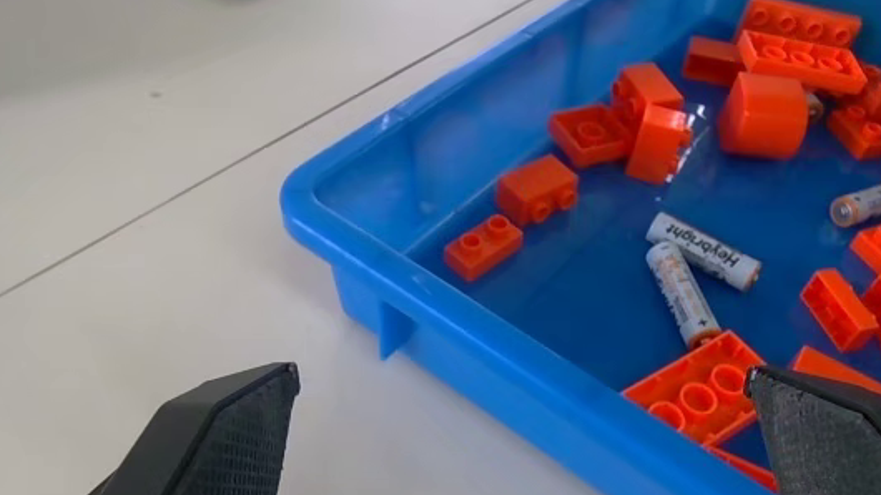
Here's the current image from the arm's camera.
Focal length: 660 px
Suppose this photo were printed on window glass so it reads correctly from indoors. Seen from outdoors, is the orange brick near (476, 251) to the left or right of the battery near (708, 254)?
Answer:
Right.
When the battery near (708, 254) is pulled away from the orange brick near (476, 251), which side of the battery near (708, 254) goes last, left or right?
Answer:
Left.
